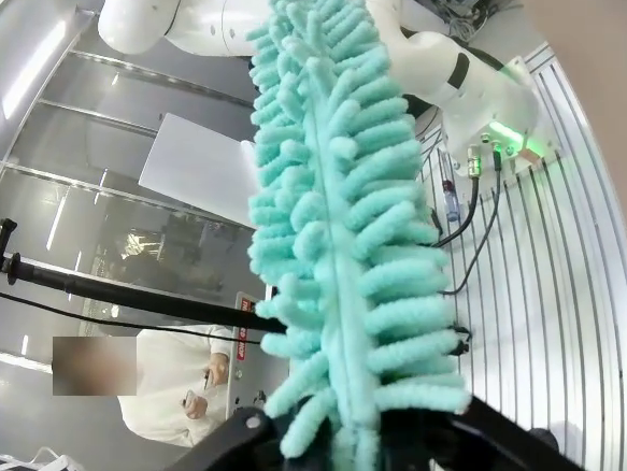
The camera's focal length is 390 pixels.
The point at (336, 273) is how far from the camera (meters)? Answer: around 0.111 meters
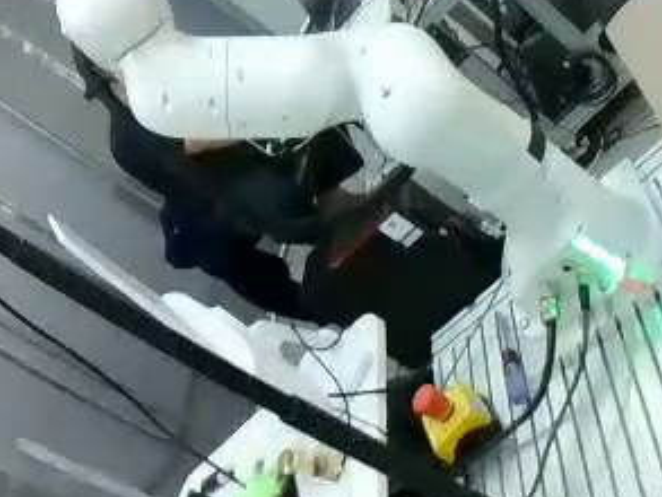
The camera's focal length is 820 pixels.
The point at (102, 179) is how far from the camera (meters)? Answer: around 3.935 meters
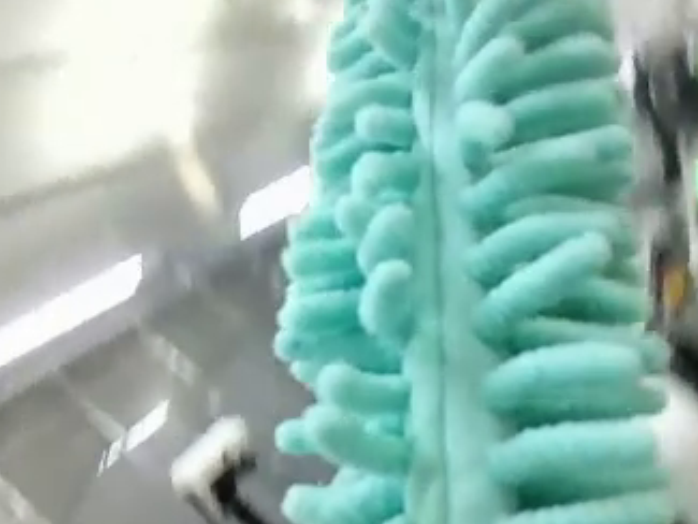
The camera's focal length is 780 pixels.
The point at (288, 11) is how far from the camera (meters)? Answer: around 3.148 meters
